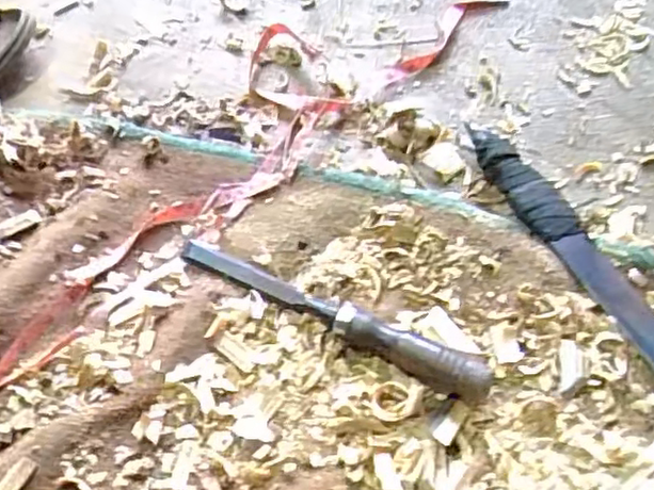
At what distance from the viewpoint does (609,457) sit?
43.3 centimetres

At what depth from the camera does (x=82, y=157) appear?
1.853 feet

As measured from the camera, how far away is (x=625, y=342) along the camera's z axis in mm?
466

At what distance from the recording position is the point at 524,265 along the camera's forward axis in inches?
19.28

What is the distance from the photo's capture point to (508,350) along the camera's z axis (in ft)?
1.532

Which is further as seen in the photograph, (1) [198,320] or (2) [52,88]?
(2) [52,88]

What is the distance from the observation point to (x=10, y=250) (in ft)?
1.752

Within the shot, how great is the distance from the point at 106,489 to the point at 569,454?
29.5 centimetres

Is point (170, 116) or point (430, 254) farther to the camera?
point (170, 116)

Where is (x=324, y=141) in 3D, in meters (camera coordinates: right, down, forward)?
(-0.002, -0.085, 0.570)

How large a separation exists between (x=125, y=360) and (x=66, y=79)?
284 millimetres

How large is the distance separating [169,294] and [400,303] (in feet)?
0.554

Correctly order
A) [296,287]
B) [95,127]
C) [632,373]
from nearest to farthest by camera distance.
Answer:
1. [632,373]
2. [296,287]
3. [95,127]

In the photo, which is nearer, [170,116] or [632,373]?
[632,373]

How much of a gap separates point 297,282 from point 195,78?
22.6 cm

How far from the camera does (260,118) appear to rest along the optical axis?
1.919ft

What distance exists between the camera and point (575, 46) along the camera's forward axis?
0.605m

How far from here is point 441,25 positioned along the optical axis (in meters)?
0.618

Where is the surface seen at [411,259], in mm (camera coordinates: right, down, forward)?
(61, 10, 509)

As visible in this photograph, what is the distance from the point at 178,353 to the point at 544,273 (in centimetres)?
26.1

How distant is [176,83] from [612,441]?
1.457 feet

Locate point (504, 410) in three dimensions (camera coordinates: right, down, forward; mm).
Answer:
(115, 108, 455)

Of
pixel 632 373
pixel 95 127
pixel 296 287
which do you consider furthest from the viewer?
pixel 95 127
